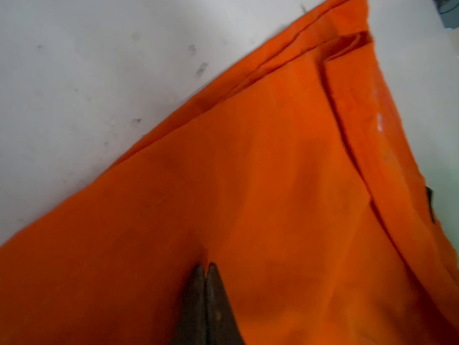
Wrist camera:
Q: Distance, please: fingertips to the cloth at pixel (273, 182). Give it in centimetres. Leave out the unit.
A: 5.9
